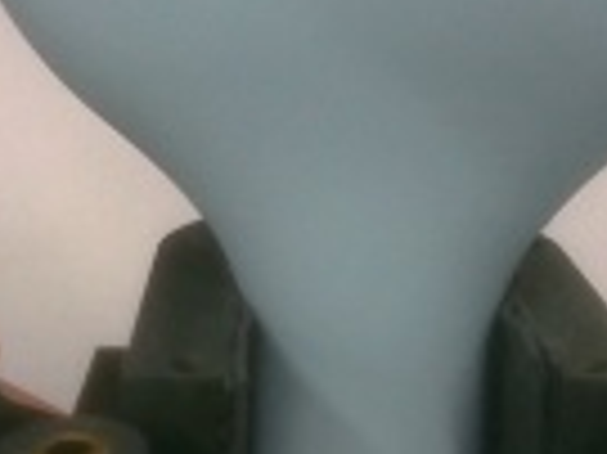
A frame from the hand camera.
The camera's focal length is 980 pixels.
Give me the depth of the spot at (204, 375). Answer in mm. Leave out the unit.

73

Does the brush near (393, 29) lie beyond 50 millimeters of the camera? Yes or no?

yes

I want the one farther from the camera, the spot at (38, 69) or the spot at (316, 411).

spot at (38, 69)

Along the viewing direction, how far away is the spot at (339, 195)? Answer in mm. Leave out the unit.

79

What depth would a depth sensor at the camera report for the spot at (469, 249)? Answer in mm. Leave out the unit.

82

I'm trying to tell which is farther from the camera, the spot at (406, 316) or the spot at (29, 406).

spot at (29, 406)

Judging from the image, how far is the spot at (339, 195) from the spot at (316, 411)? Answer in mm. Leave out the unit.

19

